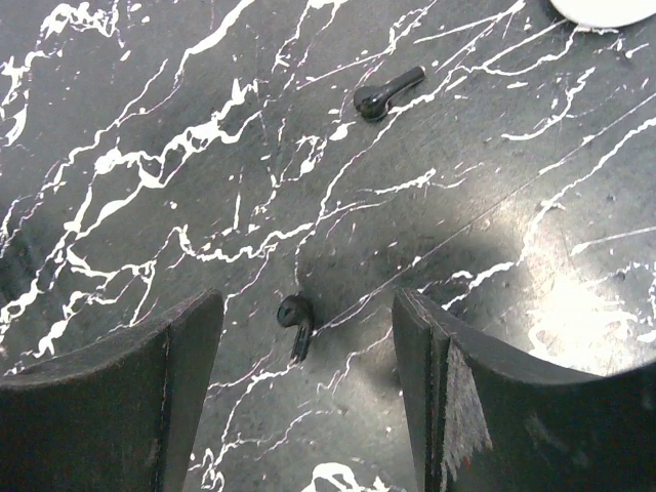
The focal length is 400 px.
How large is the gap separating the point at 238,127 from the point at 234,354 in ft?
0.386

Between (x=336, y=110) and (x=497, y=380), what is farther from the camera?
(x=336, y=110)

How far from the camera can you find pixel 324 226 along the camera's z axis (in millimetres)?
192

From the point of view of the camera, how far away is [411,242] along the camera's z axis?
0.178 meters

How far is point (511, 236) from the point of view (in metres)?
0.164

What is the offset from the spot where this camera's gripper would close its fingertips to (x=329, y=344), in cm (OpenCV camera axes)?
(0.8, 2.8, 4.1)

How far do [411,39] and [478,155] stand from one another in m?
0.061

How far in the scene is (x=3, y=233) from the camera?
274 millimetres

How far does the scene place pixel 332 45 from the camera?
0.632 feet

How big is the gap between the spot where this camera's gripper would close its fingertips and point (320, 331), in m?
0.048

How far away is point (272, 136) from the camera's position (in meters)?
0.203

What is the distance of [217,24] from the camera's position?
0.707ft

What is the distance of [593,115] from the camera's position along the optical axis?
0.155 m

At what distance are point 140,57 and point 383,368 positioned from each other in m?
0.220

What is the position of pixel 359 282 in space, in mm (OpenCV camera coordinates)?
(14, 15, 186)

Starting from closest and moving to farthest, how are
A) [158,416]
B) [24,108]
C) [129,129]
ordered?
1. [158,416]
2. [129,129]
3. [24,108]

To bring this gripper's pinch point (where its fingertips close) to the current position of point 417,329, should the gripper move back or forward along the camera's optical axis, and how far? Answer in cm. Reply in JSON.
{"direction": "back", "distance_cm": 3.8}

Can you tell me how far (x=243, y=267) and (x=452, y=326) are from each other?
130mm

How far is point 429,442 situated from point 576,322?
3.63 inches

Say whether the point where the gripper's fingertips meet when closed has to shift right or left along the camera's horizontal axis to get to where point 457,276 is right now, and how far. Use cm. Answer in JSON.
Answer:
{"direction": "right", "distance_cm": 6.3}

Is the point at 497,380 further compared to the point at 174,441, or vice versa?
the point at 174,441

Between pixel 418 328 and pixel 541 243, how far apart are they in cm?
8.2

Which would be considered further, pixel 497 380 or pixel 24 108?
pixel 24 108

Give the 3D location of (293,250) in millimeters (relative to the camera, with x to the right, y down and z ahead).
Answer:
(-17, 0, 198)

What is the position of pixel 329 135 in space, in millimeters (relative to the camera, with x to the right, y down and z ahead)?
(0, -54, 192)

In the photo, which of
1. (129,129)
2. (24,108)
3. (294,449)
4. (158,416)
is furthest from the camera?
(24,108)

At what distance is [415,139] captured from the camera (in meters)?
0.178
